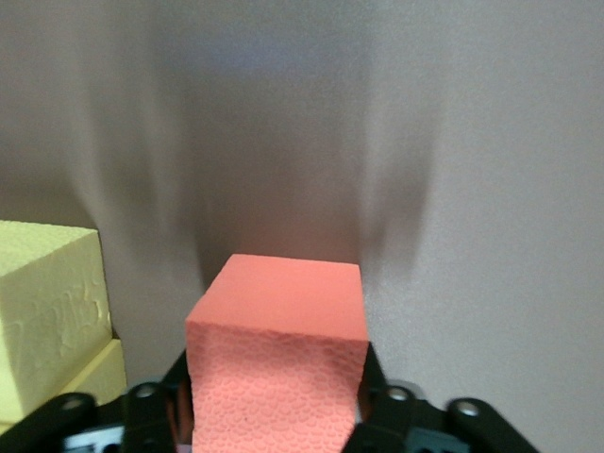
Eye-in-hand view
Q: Determine whether the orange block located at (278, 330) or pixel (477, 326) is closer to the camera.
A: the orange block located at (278, 330)
Q: Of pixel (104, 345) and pixel (475, 123), which has the smaller depth?
A: pixel (475, 123)
Q: Of the two, pixel (201, 265) and pixel (291, 110), which is closest to the camera?
A: pixel (291, 110)
Q: Pixel (475, 384): less than 20 in from camera? Write 1 for yes and 0 for no.
A: 1
Q: What's the depth of pixel (246, 205) in this frame?
A: around 6.5 in
